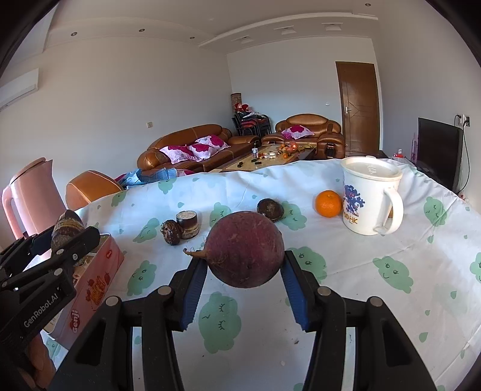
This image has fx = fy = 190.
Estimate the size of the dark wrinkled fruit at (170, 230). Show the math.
Actual size: about 4.1 cm
Edges: (166, 220), (177, 244)
Size in pixels = sqrt((177 - 166)^2 + (244 - 220)^2) = 26 px
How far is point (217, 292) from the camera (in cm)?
18.9
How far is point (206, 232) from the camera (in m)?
0.300
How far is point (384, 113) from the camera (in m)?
2.549
